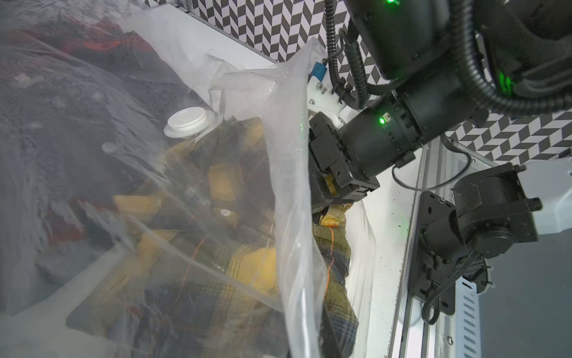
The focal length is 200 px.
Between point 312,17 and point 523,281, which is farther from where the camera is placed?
point 312,17

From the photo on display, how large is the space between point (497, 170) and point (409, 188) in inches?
6.07

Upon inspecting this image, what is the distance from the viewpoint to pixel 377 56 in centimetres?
13.3

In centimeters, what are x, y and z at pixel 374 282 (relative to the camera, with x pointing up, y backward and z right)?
(-12.7, -28.2, 11.1)

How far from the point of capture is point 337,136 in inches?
6.64

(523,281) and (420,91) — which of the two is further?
(523,281)

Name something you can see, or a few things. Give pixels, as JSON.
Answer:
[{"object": "vacuum bag", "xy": [290, 154]}, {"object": "round white valve", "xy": [187, 121]}]

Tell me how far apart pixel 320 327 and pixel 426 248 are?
12.20 inches

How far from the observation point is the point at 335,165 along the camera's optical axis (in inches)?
6.30

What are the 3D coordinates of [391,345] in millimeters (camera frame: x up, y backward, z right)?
(-186, -248, 118)

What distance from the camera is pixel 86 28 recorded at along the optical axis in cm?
34.1

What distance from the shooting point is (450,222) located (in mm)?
281

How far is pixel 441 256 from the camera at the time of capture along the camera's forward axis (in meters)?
0.298

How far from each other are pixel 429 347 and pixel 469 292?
11.4 cm

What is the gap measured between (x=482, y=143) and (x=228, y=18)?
680 millimetres

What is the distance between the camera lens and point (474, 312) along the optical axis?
0.292m

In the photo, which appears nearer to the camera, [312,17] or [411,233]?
[411,233]

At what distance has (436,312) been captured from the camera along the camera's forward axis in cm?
26.8
